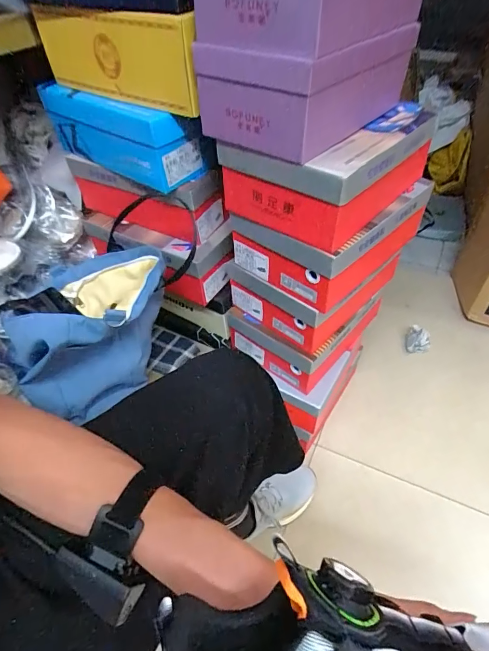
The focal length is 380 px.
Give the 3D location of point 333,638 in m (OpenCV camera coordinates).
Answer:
(0.041, 0.142, 0.173)

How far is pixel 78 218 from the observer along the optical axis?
2.644 ft

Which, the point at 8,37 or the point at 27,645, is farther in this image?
the point at 8,37

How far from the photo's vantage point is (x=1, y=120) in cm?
85.2

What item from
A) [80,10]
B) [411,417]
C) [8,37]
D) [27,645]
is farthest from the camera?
[411,417]

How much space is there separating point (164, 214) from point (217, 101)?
0.788ft

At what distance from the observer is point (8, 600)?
374 mm

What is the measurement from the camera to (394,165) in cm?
52.4

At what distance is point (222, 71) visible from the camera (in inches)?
18.04

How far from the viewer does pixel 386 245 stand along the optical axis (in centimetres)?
62.5

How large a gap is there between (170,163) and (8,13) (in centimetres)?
32.1

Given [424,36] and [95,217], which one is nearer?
[95,217]

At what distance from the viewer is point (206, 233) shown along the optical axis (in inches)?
27.62

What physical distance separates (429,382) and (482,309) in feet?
0.95

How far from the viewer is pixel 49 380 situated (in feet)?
1.88

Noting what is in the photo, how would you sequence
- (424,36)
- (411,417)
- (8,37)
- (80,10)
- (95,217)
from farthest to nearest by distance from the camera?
(424,36) > (411,417) > (95,217) > (8,37) > (80,10)

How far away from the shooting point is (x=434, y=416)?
969mm

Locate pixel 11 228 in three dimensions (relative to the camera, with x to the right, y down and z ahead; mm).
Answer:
(-452, -188, 741)

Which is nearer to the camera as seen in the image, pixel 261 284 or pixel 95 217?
pixel 261 284

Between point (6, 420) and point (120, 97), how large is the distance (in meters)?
0.50

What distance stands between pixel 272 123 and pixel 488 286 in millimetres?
914

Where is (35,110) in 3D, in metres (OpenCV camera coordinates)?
(-0.424, -0.437, 0.775)

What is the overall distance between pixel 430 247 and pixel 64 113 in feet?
4.24
